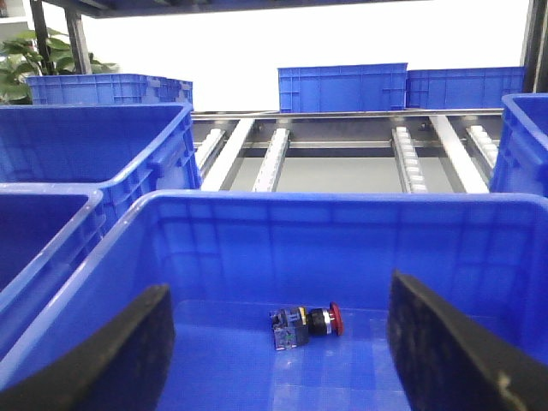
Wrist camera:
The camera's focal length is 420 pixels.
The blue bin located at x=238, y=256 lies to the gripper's left.
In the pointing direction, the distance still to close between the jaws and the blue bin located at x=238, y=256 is 349 millimetres.
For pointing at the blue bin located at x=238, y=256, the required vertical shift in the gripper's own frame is down.
